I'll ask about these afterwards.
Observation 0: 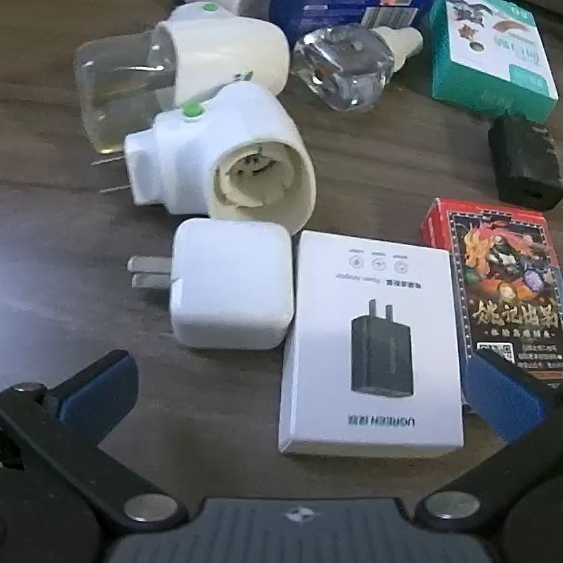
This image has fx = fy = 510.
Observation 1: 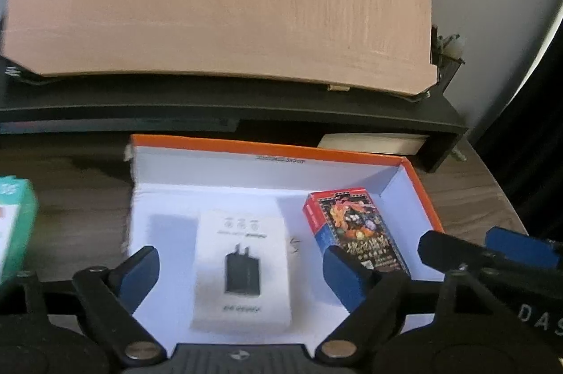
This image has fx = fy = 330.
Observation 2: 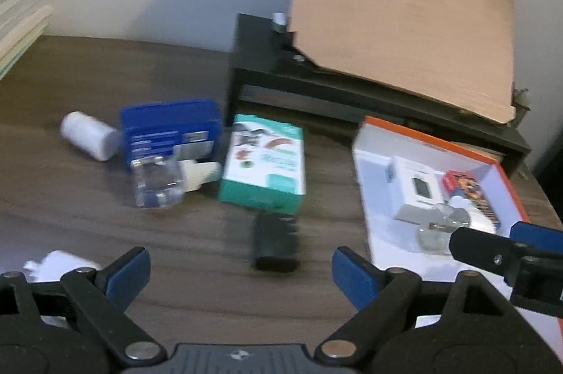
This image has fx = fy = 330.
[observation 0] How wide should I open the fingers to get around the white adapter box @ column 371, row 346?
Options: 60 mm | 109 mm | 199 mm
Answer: 60 mm
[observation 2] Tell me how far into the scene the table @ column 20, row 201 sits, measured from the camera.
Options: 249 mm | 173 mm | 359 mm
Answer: 249 mm
